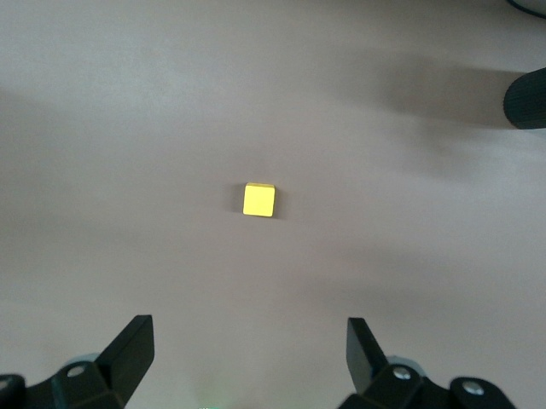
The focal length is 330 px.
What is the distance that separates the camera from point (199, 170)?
1.962ft

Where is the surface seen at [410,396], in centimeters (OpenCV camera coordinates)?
(3.9, 5.5, 9.5)

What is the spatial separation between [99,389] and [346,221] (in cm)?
54.1

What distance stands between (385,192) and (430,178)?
0.279ft

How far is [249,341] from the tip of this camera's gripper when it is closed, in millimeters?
536

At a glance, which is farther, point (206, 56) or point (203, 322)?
point (203, 322)

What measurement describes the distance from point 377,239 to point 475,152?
0.234 m

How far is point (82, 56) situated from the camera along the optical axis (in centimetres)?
56.5

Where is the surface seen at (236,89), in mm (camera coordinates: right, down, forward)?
(-67, -202, 573)

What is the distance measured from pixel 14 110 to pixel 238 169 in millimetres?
410

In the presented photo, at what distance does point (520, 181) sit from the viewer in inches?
23.44

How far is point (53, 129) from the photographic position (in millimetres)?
587

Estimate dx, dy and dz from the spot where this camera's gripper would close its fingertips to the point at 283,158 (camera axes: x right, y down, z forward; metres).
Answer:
(0.026, -0.144, 0.429)

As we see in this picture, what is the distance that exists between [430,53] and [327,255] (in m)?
0.397

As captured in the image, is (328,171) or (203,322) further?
(203,322)

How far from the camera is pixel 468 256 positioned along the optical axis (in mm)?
621

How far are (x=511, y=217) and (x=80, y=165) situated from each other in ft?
2.623

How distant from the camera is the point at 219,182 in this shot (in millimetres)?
601

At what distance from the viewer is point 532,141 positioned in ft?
1.912

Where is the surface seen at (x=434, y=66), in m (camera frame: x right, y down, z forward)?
(0.274, -0.241, 0.563)

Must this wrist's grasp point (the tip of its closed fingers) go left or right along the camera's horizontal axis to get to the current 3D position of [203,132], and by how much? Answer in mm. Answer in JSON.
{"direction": "left", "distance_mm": 116}

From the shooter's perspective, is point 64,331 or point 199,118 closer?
point 199,118

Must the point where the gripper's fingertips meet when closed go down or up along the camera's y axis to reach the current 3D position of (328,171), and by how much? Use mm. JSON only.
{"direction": "up", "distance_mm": 121}

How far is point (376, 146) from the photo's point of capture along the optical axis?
0.588m

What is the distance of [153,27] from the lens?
556mm
